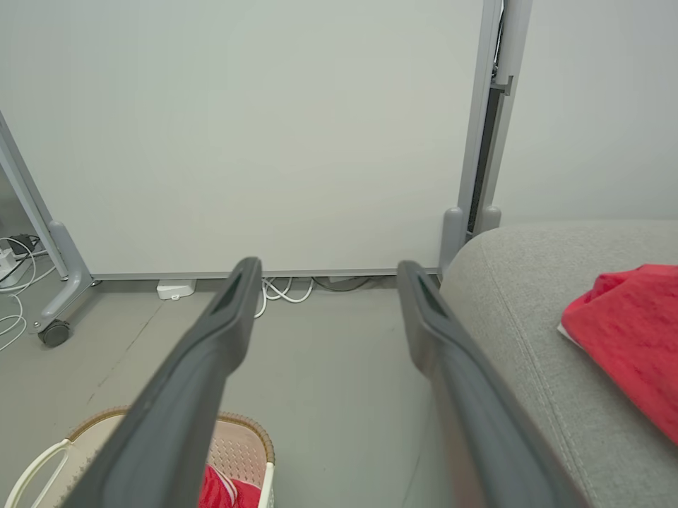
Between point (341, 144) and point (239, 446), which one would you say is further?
point (341, 144)

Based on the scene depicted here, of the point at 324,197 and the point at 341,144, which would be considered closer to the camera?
the point at 341,144

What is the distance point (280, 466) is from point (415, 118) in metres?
0.66

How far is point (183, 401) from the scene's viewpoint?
6.3cm

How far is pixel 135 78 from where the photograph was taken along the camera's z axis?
2.082 feet

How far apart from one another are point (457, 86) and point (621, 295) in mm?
503

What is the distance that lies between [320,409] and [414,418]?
0.17m

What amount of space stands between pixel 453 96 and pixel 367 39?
7.33 inches

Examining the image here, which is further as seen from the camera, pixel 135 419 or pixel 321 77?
pixel 321 77

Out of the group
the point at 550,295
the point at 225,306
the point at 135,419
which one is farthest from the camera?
the point at 550,295

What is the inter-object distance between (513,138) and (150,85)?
71.1 cm

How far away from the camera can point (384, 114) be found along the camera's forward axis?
2.155 feet

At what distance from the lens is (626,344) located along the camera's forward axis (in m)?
0.24

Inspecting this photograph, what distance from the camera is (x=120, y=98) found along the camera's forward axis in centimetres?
65.6

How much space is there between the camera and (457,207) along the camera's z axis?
759 mm

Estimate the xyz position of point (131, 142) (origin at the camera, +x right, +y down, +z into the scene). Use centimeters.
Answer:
(-43.8, -23.4, 70.4)

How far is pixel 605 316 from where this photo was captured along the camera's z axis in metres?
0.26

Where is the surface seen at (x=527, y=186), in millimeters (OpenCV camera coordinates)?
(395, -143, 727)

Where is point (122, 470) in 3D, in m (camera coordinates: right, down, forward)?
(-0.034, 0.034, 0.051)

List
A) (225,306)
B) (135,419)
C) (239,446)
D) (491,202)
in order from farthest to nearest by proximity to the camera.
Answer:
(491,202) → (239,446) → (225,306) → (135,419)

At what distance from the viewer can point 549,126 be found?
0.66 meters

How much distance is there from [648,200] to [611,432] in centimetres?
73.0

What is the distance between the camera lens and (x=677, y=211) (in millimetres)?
733
